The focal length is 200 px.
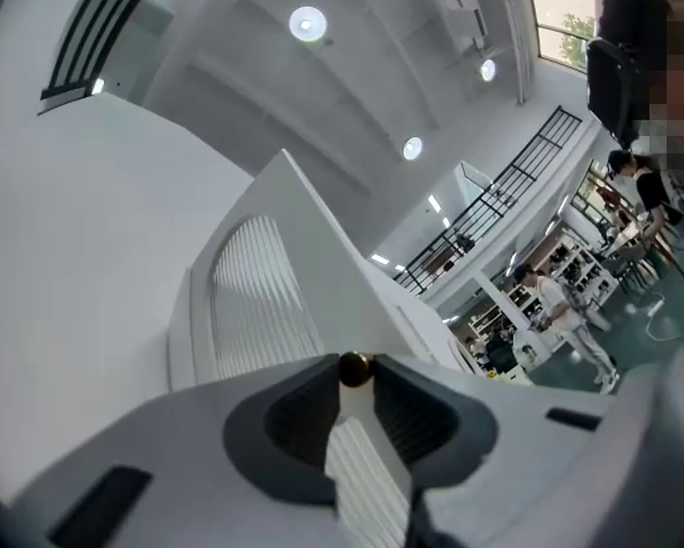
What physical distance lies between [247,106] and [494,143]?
6.113 meters

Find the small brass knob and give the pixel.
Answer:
[352,370]

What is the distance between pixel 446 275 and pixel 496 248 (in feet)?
4.297

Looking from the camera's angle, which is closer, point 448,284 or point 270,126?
point 270,126

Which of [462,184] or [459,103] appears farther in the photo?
[462,184]

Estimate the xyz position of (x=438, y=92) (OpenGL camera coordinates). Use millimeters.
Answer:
(2246, 4343, -3401)

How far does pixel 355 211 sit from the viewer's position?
5.849 metres

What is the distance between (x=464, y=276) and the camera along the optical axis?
13.627 feet

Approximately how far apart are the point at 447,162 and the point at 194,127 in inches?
249.00

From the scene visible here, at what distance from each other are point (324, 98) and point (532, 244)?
6.921 metres

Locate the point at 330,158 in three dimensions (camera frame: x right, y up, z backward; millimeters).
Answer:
(-324, 2783, -4382)

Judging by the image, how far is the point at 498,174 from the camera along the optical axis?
404.5 centimetres

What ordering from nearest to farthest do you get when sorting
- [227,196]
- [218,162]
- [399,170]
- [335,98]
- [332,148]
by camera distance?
[227,196], [218,162], [335,98], [332,148], [399,170]

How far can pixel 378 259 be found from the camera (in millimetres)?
6424

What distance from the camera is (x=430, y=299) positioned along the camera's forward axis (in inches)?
180.88

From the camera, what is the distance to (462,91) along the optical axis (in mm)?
3381

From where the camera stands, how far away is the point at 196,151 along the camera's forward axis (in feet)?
4.063

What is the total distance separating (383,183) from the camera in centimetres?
537.8
